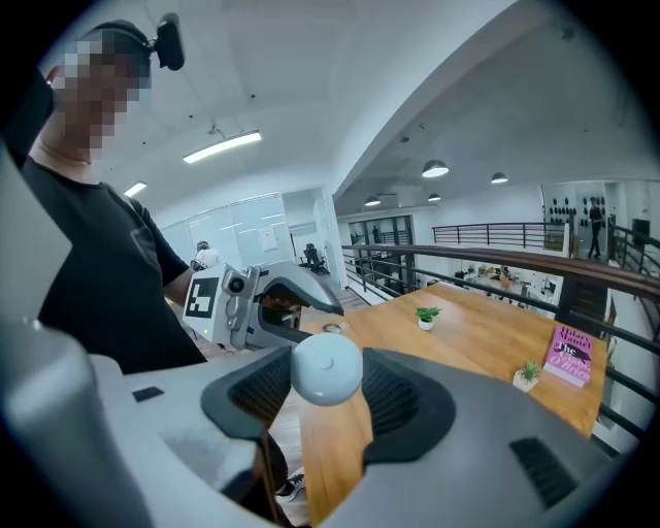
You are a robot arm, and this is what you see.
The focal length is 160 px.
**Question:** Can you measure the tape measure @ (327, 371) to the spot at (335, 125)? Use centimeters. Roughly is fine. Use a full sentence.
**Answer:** In the real scene, the tape measure @ (327, 371) and the spot at (335, 125) are separated by 321 cm, point to point.

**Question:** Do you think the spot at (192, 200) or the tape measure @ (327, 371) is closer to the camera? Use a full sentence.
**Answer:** Between the spot at (192, 200) and the tape measure @ (327, 371), the one more in the foreground is the tape measure @ (327, 371).

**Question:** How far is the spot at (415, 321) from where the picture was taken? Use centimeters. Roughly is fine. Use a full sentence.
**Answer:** From the viewpoint of this photo, the spot at (415, 321) is 64 cm away.

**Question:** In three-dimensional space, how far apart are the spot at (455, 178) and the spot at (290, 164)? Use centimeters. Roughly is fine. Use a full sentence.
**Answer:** The vector from the spot at (455, 178) to the spot at (290, 164) has a length of 619 cm.

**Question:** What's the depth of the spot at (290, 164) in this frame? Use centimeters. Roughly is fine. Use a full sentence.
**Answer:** The distance from the camera to the spot at (290, 164) is 287 cm.

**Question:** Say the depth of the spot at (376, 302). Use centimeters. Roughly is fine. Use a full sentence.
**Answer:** The spot at (376, 302) sits 234 cm from the camera.

